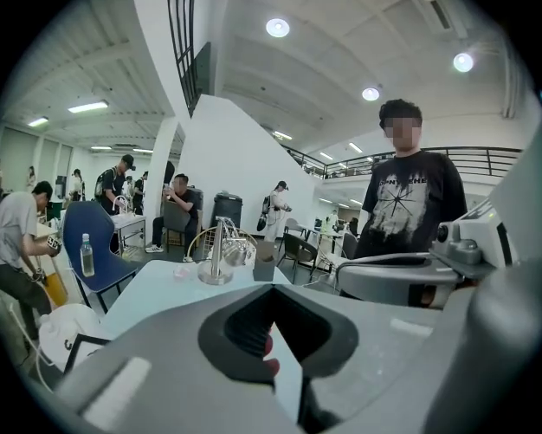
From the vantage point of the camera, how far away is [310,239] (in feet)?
7.419

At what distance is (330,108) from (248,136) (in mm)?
4117

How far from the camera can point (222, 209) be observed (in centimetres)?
244.0

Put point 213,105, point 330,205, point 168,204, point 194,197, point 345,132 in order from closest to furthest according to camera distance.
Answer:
point 168,204
point 194,197
point 213,105
point 345,132
point 330,205

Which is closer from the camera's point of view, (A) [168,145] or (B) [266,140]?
(A) [168,145]

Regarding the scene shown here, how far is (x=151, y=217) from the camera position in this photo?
172.5 centimetres

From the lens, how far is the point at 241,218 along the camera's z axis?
3.237m

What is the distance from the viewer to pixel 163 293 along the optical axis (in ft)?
1.009

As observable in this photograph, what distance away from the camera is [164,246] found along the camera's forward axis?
68.88 inches

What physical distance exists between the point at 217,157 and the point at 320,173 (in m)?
4.572

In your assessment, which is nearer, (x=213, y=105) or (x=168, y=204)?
(x=168, y=204)

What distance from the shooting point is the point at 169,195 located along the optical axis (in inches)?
53.57

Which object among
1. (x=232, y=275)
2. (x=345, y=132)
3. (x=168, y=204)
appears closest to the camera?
(x=232, y=275)

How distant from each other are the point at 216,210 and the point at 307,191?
108.76 inches

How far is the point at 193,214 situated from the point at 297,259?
152.7 centimetres

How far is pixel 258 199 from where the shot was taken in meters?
3.367

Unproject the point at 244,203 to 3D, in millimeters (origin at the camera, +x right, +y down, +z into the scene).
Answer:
(-660, -348, 3221)

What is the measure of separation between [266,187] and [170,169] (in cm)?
226.5

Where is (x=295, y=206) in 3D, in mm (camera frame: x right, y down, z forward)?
(736, -312, 3852)

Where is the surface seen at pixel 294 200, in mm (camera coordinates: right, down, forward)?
(703, -489, 3810)

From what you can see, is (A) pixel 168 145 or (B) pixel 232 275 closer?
(B) pixel 232 275

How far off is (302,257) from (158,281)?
1538 millimetres

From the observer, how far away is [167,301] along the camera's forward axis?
0.286 meters
